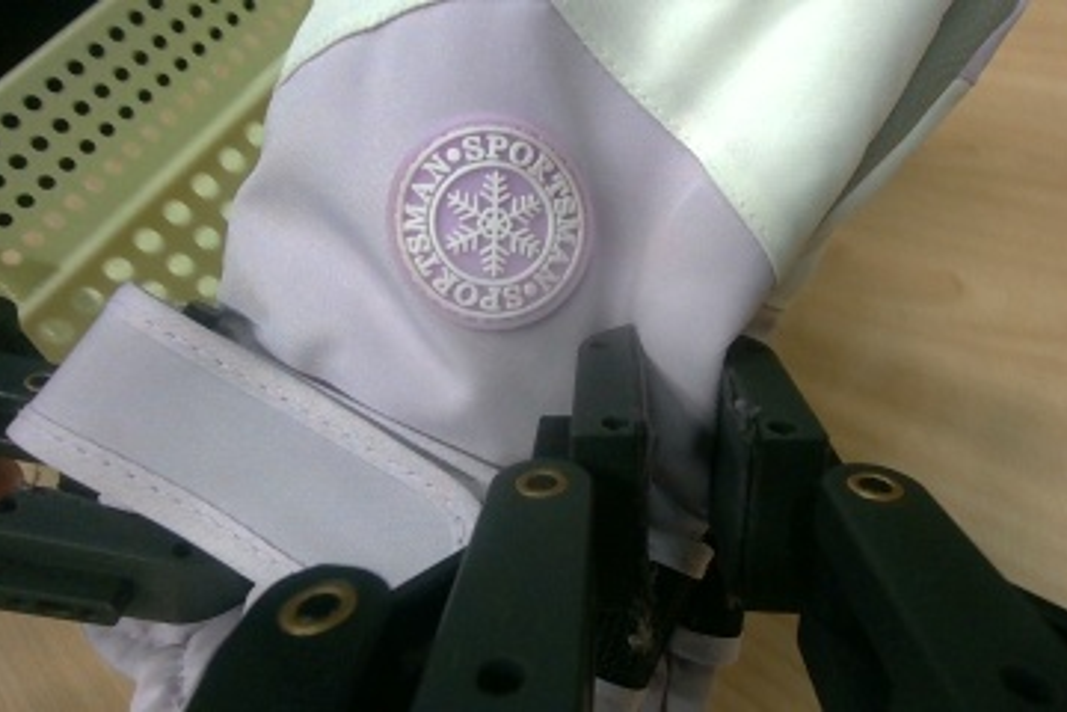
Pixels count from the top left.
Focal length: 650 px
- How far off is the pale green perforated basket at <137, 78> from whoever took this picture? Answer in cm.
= 24.8
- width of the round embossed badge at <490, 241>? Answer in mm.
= 28
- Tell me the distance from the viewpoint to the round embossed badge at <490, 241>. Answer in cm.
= 9.2
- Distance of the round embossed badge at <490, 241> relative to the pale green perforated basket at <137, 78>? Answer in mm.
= 245
